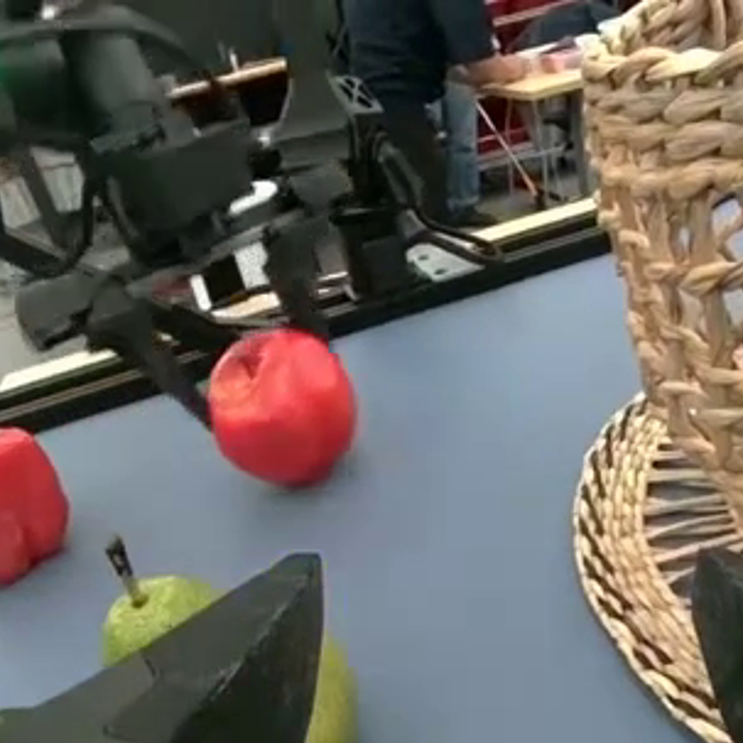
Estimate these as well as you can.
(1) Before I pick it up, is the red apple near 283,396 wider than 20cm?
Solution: No
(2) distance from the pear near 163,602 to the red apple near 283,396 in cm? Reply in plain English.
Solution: The pear near 163,602 and the red apple near 283,396 are 18.7cm apart.
